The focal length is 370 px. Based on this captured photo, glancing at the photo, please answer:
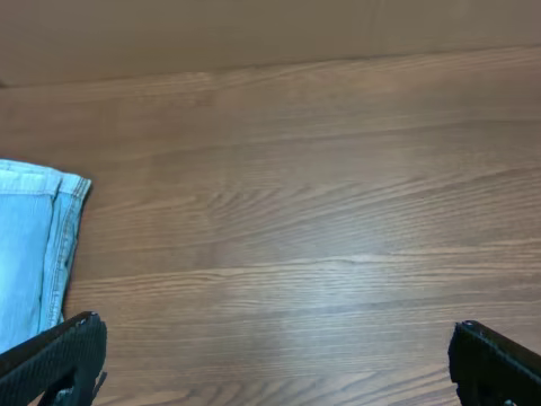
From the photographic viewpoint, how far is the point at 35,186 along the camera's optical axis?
55.0 cm

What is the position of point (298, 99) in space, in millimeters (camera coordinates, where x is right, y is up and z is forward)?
(50, 186, 660)

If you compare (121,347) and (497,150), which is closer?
(121,347)

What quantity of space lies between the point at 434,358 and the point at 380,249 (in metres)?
0.166

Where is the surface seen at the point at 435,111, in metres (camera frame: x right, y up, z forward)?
(0.295, 0.164, 0.642)

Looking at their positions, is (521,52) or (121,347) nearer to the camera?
(121,347)

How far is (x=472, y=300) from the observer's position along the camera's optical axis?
0.523 m

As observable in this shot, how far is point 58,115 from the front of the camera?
66.7cm

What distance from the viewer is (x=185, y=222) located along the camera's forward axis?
22.96 inches

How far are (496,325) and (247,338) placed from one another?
0.356 meters

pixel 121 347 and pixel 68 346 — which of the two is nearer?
pixel 68 346

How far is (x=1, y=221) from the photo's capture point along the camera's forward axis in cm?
52.8

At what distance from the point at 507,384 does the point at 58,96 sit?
786mm

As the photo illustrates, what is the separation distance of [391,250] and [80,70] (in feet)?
2.047

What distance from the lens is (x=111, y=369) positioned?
0.510 metres

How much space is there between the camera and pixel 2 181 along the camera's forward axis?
55.1 cm

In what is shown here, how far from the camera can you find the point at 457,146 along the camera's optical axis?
61.5 cm
